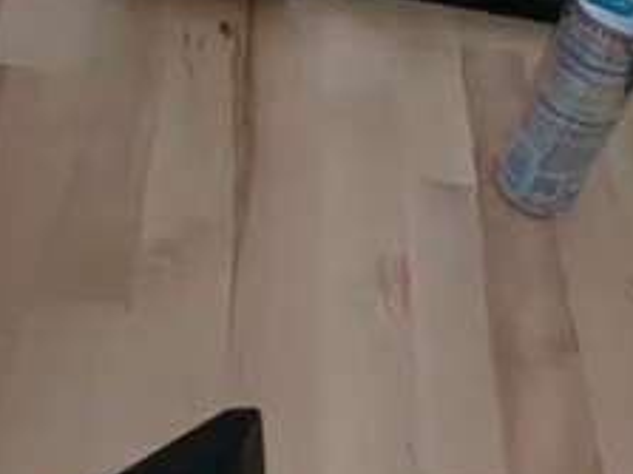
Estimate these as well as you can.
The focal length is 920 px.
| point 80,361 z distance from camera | 43.2 cm. |
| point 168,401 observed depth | 42.6 cm. |
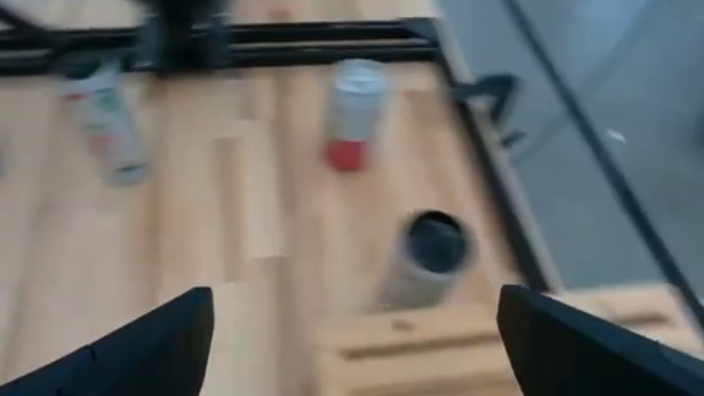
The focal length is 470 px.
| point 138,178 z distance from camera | 52.2 cm. |
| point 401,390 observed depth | 27.0 cm. |
